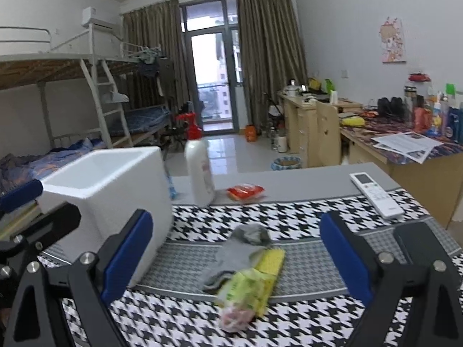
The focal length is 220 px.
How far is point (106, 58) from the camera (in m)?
1.928
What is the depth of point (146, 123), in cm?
319.7
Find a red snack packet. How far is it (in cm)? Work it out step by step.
Position in the image: (242, 192)
Edges: (227, 194), (264, 190)
Span in pixels = √((264 - 227)² + (194 - 190)²) = 37 px
Physical span ≈ 8.3 cm
Distance = focal length × physical span / span in pixels = 220 × 8.3 / 37 = 49.4 cm
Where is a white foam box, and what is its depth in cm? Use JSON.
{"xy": [108, 184], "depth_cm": 23.3}
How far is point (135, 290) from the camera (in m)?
0.248
